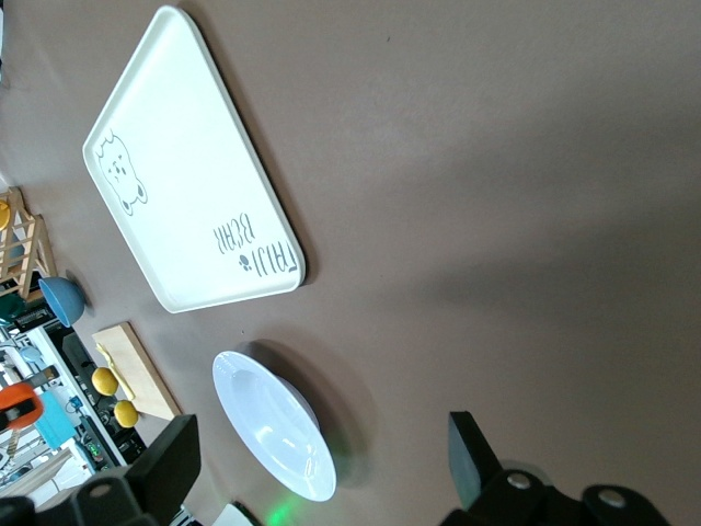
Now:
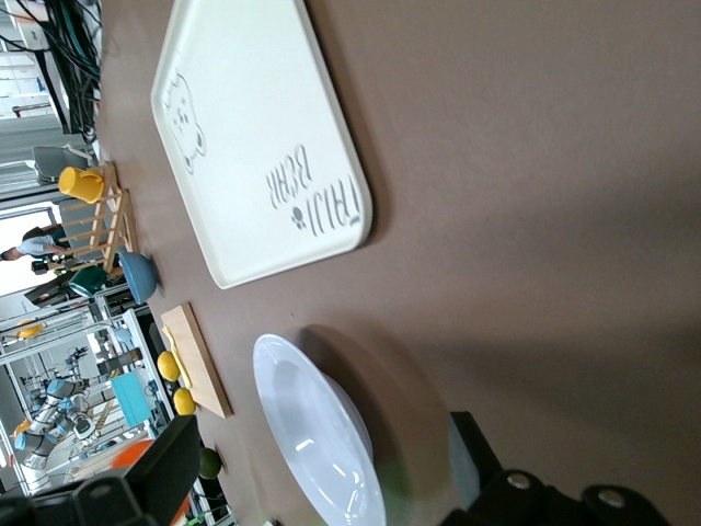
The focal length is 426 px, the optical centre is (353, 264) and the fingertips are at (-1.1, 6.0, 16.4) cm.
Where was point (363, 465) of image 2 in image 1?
[314, 438]
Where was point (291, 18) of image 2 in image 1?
[227, 119]
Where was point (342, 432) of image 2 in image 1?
[294, 417]
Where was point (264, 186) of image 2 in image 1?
[212, 237]
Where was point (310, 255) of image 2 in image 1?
[257, 292]
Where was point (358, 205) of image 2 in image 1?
[294, 259]
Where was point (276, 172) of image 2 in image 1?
[223, 228]
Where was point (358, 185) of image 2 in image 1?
[294, 249]
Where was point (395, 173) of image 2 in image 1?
[319, 241]
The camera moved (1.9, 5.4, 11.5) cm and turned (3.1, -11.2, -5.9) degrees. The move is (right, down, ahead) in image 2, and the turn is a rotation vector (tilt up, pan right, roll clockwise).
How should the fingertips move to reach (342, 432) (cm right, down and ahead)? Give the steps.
In image 1: (294, 417)
Lens distortion: small
Corrected for the turn = (294, 417) rotated by (-3.1, 11.2, 5.9) degrees = (360, 439)
Disparity in x = 360 − 342 = 18 px
Pixels from centre = 360 − 353 = 7 px
Depth = (focal length × move right − pixels from centre × move ahead) / disparity = (426 × 1.9 − 7 × 11.5) / 18 = (809.4 − 80.5) / 18 = 728.9 / 18 = 40.5 cm
Right of the camera = (x − centre x) × depth / focal length = (342 − 353) × 40.5 / 426 = -1.0 cm
Down from the camera = (y − centre y) × depth / focal length = (432 − 264) × 40.5 / 426 = 16.0 cm
Offset = (right, down, depth) − fingertips = (-1.0, 16.0, 40.5) − (-1.1, 6.0, 16.4) = (0.1, 10.0, 24.1) cm
If I closed now, would that point be between the fingertips? no
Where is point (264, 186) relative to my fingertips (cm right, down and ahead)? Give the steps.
In image 1: (212, 237)
Lens distortion: small
Corrected for the turn = (212, 237) rotated by (-3.1, 11.2, 5.9) degrees = (302, 251)
Disparity in y = 251 − 186 = 65 px
Pixels from centre = 251 − 264 = -13 px
Depth = (focal length × move down − pixels from centre × move ahead) / disparity = (426 × 5.4 − (-13) × 11.5) / 65 = (2300.4 − (-149.5)) / 65 = 2449.9 / 65 = 37.7 cm
Right of the camera = (x − centre x) × depth / focal length = (264 − 353) × 37.7 / 426 = -7.9 cm
Down from the camera = (y − centre y) × depth / focal length = (186 − 264) × 37.7 / 426 = -6.9 cm
Offset = (right, down, depth) − fingertips = (-7.9, -6.9, 37.7) − (-1.1, 6.0, 16.4) = (-6.8, -12.9, 21.3) cm
If I closed now, would that point be between the fingertips? no
